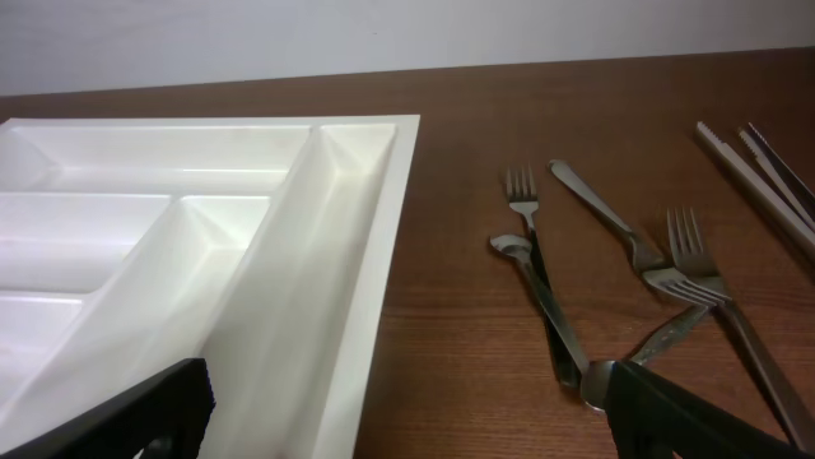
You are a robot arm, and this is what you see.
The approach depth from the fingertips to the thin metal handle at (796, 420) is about 8 centimeters.
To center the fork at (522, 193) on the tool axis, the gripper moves 10 centimeters to the right and 5 centimeters down.
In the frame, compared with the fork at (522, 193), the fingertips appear lower.
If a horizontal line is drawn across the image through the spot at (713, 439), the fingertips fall above it.
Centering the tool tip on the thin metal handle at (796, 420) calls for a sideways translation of 20 centimeters to the right.
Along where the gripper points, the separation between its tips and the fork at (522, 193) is 26 centimeters.
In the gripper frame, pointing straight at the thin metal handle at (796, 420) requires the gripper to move down.
